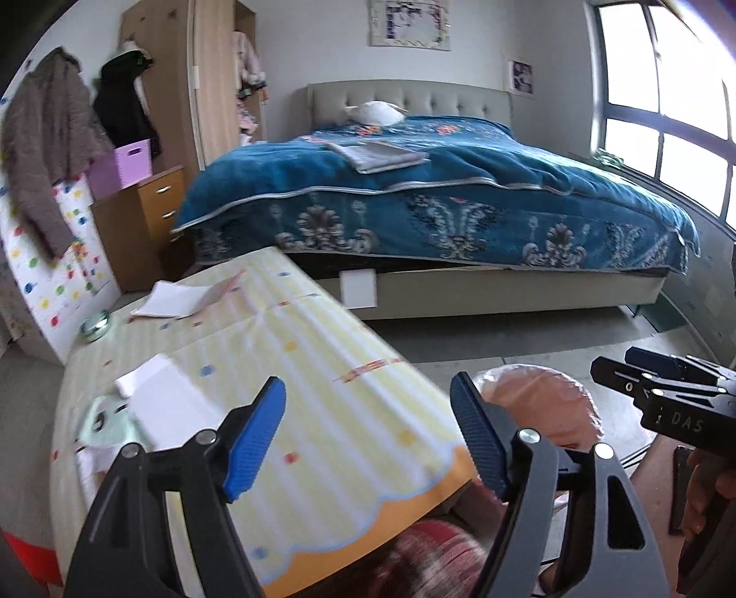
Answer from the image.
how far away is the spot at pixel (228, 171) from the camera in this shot It's 44.1 centimeters away.
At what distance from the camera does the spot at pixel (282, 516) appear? Maybe 14.0 centimeters.
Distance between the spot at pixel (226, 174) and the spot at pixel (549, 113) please Looks like 267.0 centimeters.
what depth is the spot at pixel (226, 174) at The spot at pixel (226, 174) sits about 44.0 centimeters away.
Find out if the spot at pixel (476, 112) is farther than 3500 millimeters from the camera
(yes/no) no
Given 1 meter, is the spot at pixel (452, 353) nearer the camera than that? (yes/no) yes
